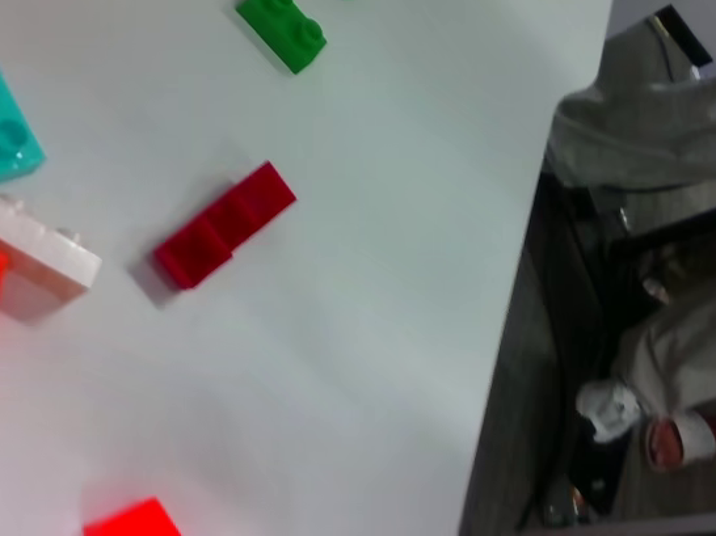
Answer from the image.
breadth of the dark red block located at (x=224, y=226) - 15 millimeters.
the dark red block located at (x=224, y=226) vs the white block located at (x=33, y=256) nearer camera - The white block.
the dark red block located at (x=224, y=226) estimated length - 48 millimeters.
